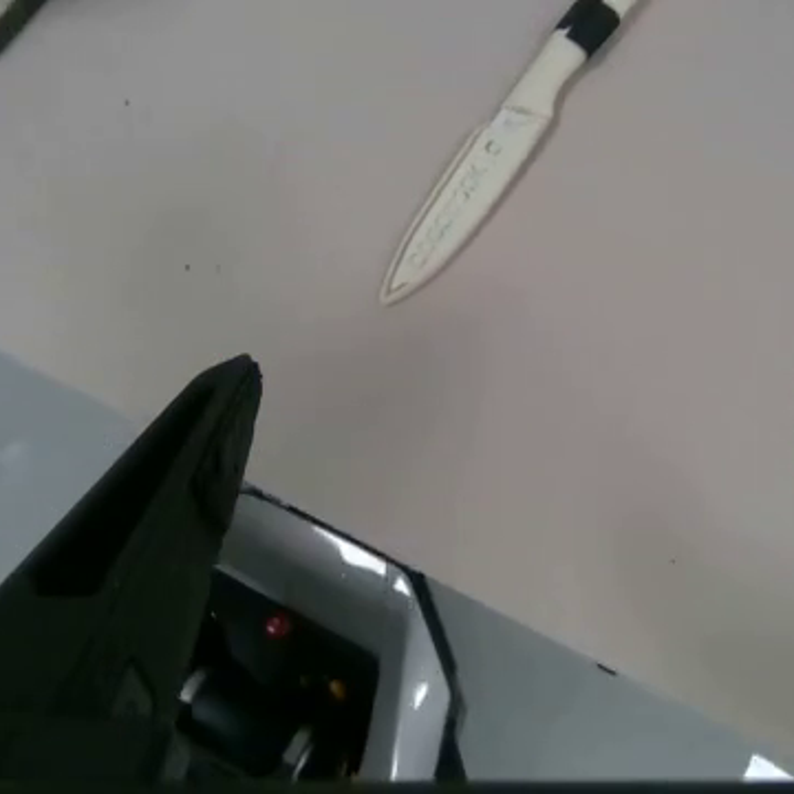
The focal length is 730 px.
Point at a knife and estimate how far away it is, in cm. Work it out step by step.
Position in the image: (490, 164)
Opposite edges: (478, 127), (528, 164)
Span in pixels = sqrt((528 - 478)^2 + (164 - 127)^2) = 62 px
True span: about 2.8 cm
Depth = focal length * true span / span in pixels = 730 * 2.8 / 62 = 33.0 cm
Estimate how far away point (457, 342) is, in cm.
30.9
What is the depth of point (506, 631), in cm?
28.4
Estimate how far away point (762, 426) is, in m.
0.287
